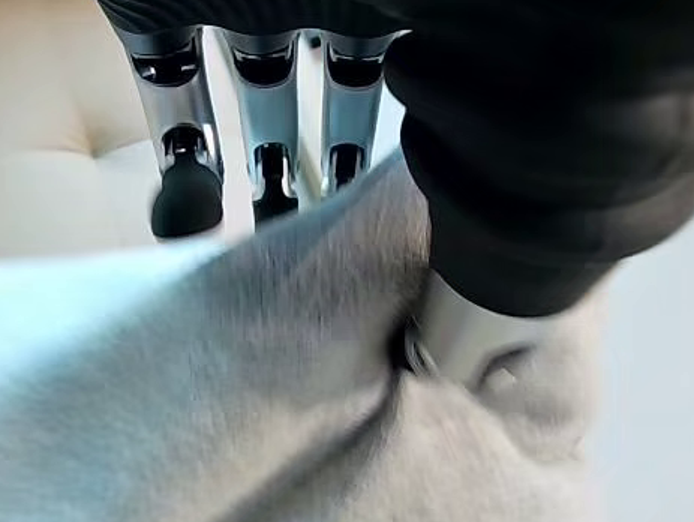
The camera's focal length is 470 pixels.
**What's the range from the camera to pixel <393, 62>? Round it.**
6 cm

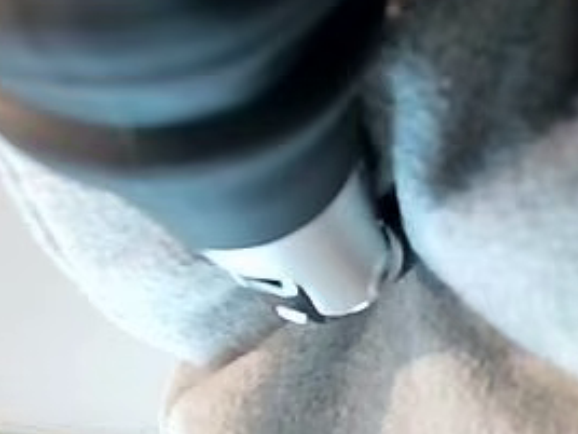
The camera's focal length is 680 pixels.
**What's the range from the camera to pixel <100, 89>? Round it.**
7 cm

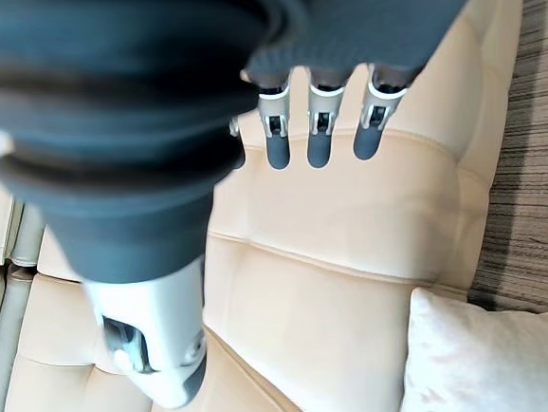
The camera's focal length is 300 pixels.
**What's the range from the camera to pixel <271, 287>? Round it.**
46 cm

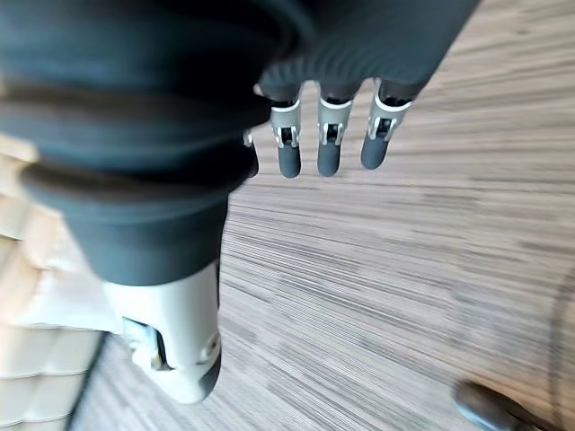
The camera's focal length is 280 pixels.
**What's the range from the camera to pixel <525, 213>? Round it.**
53 cm

